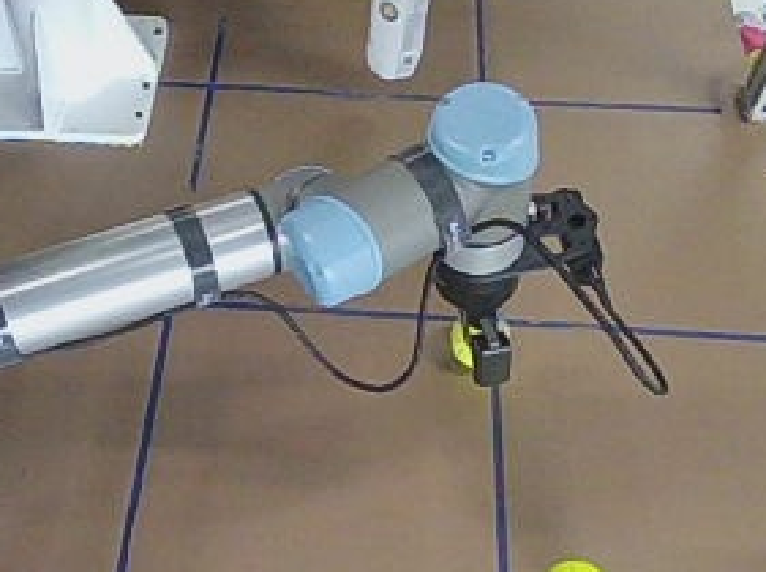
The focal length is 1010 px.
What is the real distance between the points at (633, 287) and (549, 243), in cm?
50.4
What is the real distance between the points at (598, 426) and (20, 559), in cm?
65.5
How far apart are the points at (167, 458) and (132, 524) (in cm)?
8.5
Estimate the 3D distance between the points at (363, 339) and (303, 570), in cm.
30.5
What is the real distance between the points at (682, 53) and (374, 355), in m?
0.74
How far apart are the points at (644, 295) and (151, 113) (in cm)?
71.7
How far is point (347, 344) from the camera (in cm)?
122.0
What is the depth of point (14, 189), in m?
1.36
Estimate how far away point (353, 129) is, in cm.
142.5
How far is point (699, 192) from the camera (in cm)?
135.9
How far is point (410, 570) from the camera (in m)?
1.05
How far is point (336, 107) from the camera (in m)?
1.45
